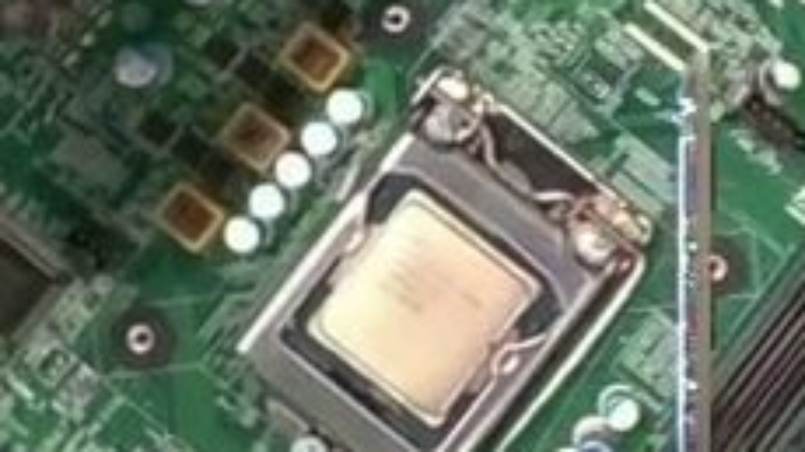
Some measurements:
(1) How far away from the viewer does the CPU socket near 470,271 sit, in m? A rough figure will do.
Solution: Its depth is about 0.25 m.
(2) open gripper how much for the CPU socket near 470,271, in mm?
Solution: Maybe 49 mm.
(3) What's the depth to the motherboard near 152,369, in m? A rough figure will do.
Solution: 0.25 m or so.
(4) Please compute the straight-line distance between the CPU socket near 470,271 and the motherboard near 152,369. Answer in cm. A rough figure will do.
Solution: Close to 6 cm.
